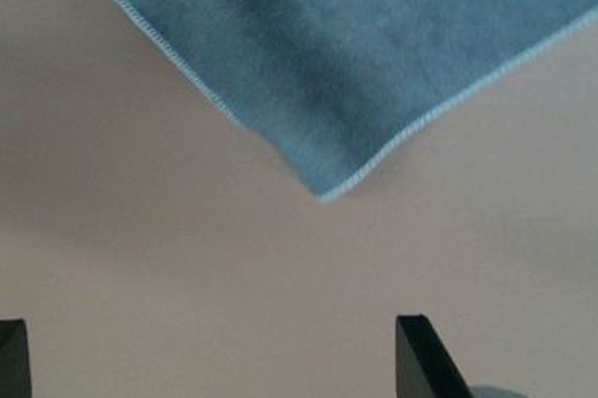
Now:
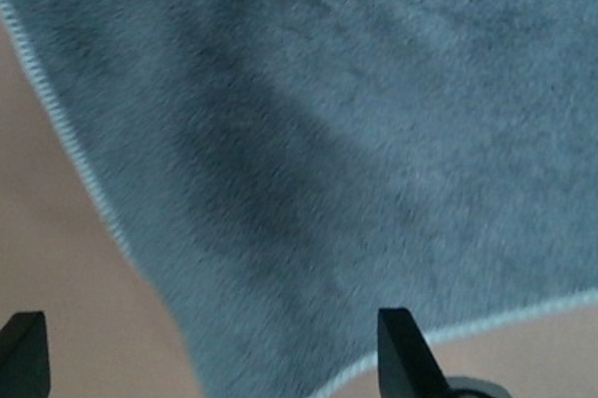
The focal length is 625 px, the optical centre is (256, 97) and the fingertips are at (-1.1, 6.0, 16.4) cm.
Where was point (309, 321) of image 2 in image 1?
[354, 121]
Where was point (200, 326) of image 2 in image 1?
[288, 141]
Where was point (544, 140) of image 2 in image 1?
out of view
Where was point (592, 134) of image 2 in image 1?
out of view
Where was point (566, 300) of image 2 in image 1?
[514, 61]
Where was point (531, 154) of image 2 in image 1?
out of view
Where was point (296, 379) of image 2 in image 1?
[355, 156]
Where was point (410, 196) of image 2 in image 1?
[394, 26]
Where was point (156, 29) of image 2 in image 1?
out of view
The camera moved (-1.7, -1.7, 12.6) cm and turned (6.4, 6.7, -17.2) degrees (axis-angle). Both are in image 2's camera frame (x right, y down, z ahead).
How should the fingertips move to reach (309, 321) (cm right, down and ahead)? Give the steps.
Same point in image 1: (354, 121)
Lens distortion: small
With the camera's turn undone = (354, 121) rotated by (-6.4, -6.7, 17.2) degrees = (260, 207)
Parallax in y = 207 - 321 = -114 px
Pixels from centre = 207 - 97 = 110 px
Depth = (focal length · move down - pixels from centre · move ahead) / parallax = (625 · (-1.7) - 110 · 12.6) / (-114) = (-1062.5 - 1386) / (-114) = -2448.5 / (-114) = 21.5 cm
Right of the camera = (x - centre x) · depth / focal length = (309 - 256) · 21.5 / 625 = 1.8 cm
Down from the camera = (y - centre y) · depth / focal length = (321 - 97) · 21.5 / 625 = 7.7 cm
Offset = (right, down, depth) - fingertips = (1.8, 7.7, 21.5) - (-1.1, 6.0, 16.4) = (2.9, 1.7, 5.1) cm
Would the fingertips close on that exact spot? no
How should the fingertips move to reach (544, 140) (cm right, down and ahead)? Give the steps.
Same point in image 1: out of view, so can't triangulate
Depth by eye ≈ 20.4 cm
Right of the camera = (x - centre x) · depth / focal length = (544 - 256) · 20.4 / 625 = 9.4 cm
Down from the camera = (y - centre y) · depth / focal length = (140 - 97) · 20.4 / 625 = 1.4 cm
Offset = (right, down, depth) - fingertips = (9.4, 1.4, 20.4) - (-1.1, 6.0, 16.4) = (10.5, -4.6, 4.0) cm
Would the fingertips close on that exact spot? no
